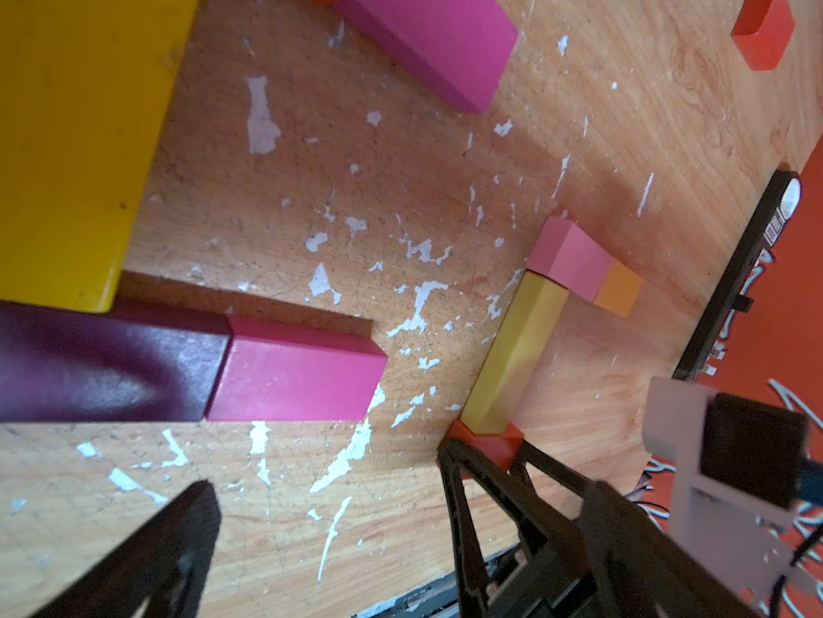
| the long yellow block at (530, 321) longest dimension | 9 cm. |
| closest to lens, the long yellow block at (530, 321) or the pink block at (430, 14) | The pink block. |
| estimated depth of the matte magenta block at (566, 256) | 19 cm. |
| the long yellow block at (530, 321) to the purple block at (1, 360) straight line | 20 cm. |
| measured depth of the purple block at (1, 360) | 8 cm. |
